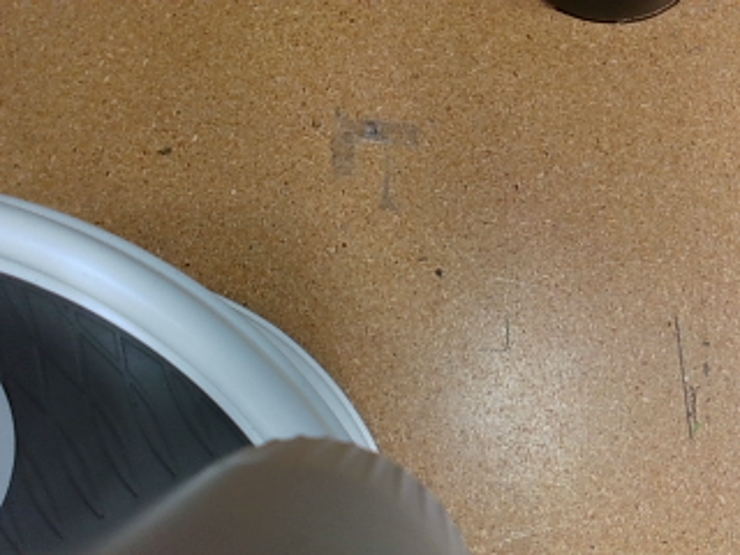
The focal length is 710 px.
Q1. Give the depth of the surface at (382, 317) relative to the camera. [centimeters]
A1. 34.9 cm from the camera.

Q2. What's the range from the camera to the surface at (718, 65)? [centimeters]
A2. Estimated at 37.1 cm.

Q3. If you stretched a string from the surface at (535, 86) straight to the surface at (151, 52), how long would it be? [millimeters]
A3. Roughly 197 mm.

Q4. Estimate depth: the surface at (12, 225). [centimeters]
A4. Depth: 16.5 cm.

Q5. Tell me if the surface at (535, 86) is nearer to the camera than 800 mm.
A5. yes

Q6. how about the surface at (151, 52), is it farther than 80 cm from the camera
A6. no

